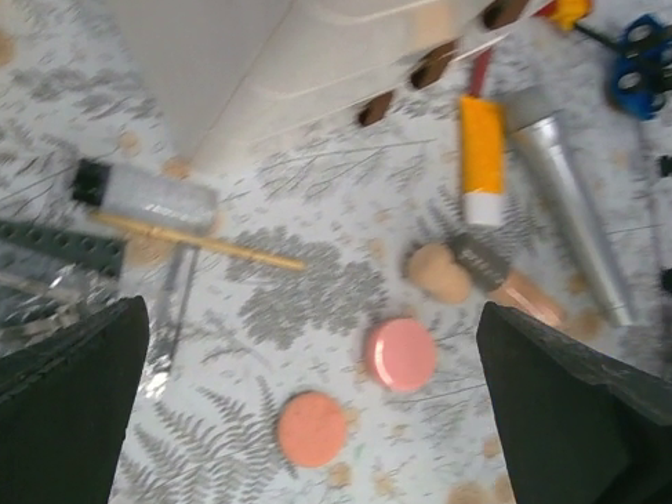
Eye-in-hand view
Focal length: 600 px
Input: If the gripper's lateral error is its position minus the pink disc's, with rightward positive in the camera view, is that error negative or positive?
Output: Negative.
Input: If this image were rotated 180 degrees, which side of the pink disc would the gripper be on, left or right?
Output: Right.
